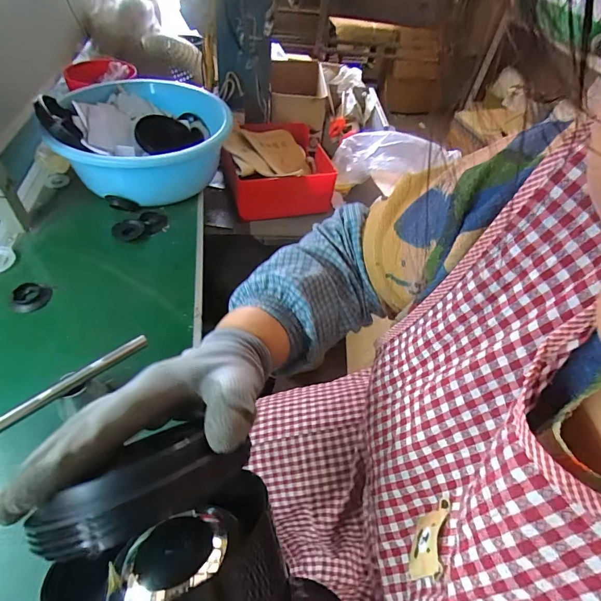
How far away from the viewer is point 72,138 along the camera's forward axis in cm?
71.8

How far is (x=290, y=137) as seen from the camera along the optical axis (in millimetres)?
1109

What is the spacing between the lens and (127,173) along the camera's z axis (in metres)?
0.69

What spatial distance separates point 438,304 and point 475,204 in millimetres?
73

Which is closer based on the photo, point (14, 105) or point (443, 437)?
point (443, 437)

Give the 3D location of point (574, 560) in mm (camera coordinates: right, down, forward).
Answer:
(110, 105, 152)

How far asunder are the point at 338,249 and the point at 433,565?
0.26m

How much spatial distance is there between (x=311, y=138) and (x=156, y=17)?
0.65 m

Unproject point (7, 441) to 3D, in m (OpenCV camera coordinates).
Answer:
(-0.375, 0.180, 0.484)

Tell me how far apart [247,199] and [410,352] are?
0.73 metres

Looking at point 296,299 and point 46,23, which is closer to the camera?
point 296,299

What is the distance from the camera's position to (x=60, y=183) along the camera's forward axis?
2.743 feet

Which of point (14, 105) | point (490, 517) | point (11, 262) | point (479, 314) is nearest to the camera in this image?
point (490, 517)

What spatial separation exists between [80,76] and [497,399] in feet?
4.11

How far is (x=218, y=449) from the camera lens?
199 mm

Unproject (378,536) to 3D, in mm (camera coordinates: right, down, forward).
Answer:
(55, 167, 268)

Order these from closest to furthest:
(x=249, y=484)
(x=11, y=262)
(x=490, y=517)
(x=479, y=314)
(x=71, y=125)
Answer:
(x=490, y=517)
(x=479, y=314)
(x=249, y=484)
(x=11, y=262)
(x=71, y=125)

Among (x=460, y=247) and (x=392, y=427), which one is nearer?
(x=460, y=247)

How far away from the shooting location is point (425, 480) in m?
0.25

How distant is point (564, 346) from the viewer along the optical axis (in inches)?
7.35

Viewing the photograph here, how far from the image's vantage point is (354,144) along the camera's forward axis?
1058 millimetres

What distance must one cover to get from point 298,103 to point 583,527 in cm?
112.9

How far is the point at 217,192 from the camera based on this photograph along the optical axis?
40.60 inches
